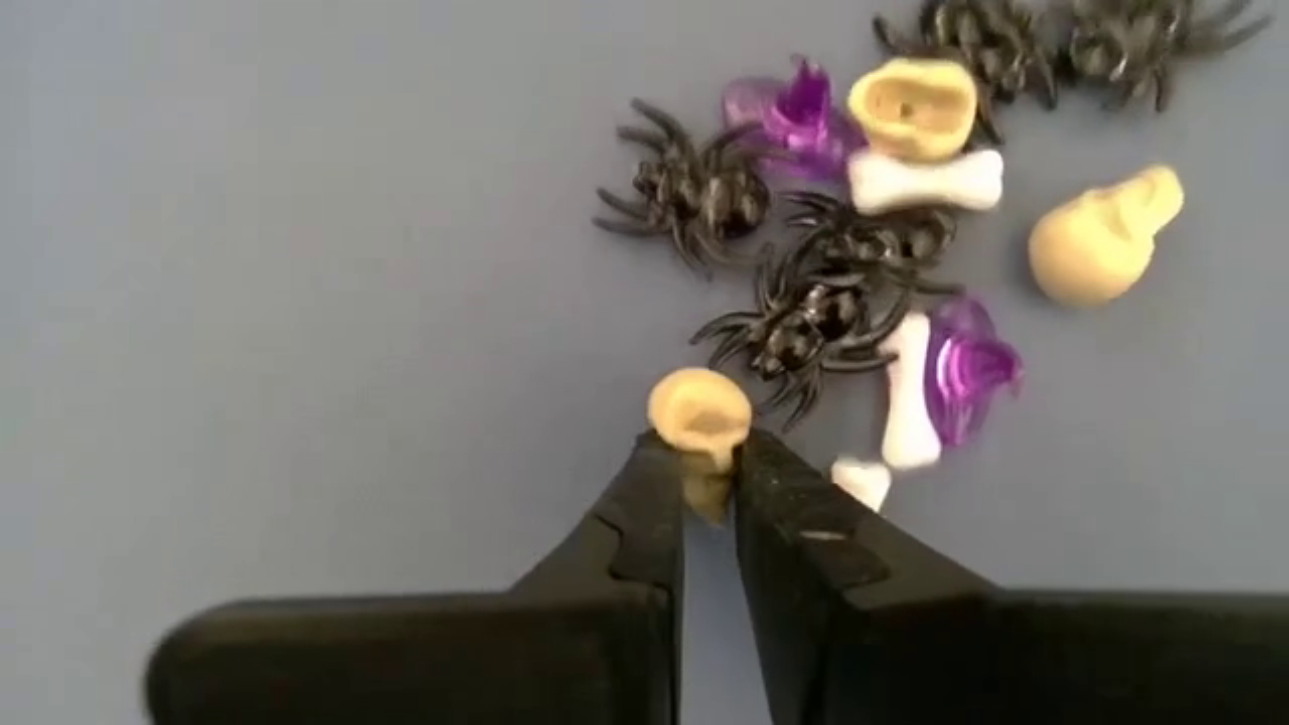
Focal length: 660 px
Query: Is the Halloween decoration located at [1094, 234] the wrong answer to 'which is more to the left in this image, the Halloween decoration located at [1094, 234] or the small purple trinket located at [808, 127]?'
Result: yes
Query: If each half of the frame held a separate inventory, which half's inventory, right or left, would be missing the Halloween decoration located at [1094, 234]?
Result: left
